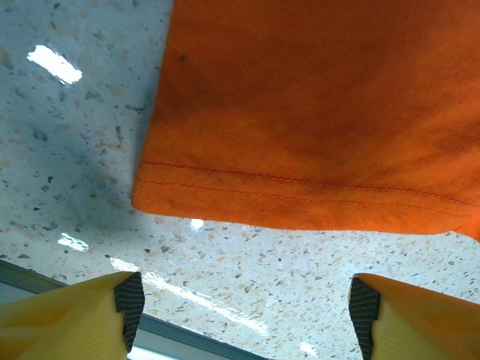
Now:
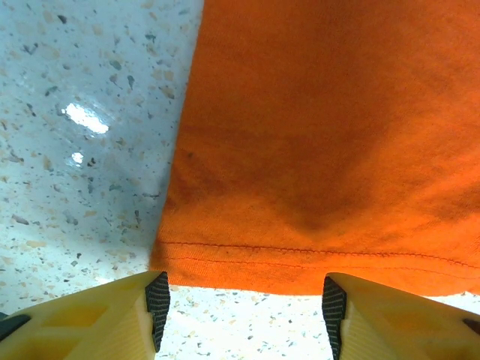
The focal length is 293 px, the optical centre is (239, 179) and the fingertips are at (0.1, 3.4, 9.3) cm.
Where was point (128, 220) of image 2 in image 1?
[108, 137]
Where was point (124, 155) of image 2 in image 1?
[103, 54]
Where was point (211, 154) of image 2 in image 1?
[207, 59]
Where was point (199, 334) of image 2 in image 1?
[185, 272]
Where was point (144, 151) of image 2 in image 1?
[127, 50]
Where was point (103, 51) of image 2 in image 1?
out of view
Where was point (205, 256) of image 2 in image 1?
[196, 182]
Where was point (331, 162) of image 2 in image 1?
[339, 78]
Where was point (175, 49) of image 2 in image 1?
out of view
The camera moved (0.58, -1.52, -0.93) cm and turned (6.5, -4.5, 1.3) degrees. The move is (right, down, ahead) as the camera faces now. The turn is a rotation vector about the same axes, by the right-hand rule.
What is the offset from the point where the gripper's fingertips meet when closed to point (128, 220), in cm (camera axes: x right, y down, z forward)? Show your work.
In image 1: (108, 137)
Lens distortion: small
With the camera's turn undone = (108, 137) rotated by (-6.5, 4.5, -1.3) degrees = (135, 174)
Shift in y = 174 - 220 = -46 px
Pixels from centre = 174 - 179 = -5 px
Depth = (focal length * move down - pixels from centre * move ahead) / shift = (293 * (-1.52) - (-5) * (-0.93)) / (-46) = (-445.36 - 4.65) / (-46) = -450.01 / (-46) = 9.8 cm
Right of the camera = (x - centre x) * depth / focal length = (128 - 239) * 9.8 / 293 = -3.7 cm
Down from the camera = (y - centre y) * depth / focal length = (220 - 179) * 9.8 / 293 = 1.4 cm
From the fingertips = (right, down, depth) - fingertips = (-3.7, 1.4, 9.8) - (0.1, 3.4, 9.3) = (-3.8, -2.0, 0.5) cm
Is that point where the fingertips would close? maybe
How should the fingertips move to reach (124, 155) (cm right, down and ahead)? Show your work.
In image 1: (103, 54)
Lens distortion: small
With the camera's turn undone = (103, 54) rotated by (-6.5, 4.5, -1.3) degrees = (132, 97)
Shift in y = 97 - 155 = -58 px
Pixels from centre = 97 - 179 = -82 px
Depth = (focal length * move down - pixels from centre * move ahead) / shift = (293 * (-1.52) - (-82) * (-0.93)) / (-58) = (-445.36 - 76.26) / (-58) = -521.62 / (-58) = 9.0 cm
Right of the camera = (x - centre x) * depth / focal length = (124 - 239) * 9.0 / 293 = -3.5 cm
Down from the camera = (y - centre y) * depth / focal length = (155 - 179) * 9.0 / 293 = -0.7 cm
From the fingertips = (right, down, depth) - fingertips = (-3.5, -0.7, 9.0) - (0.1, 3.4, 9.3) = (-3.6, -4.1, -0.3) cm
Is that point where the fingertips would close? no
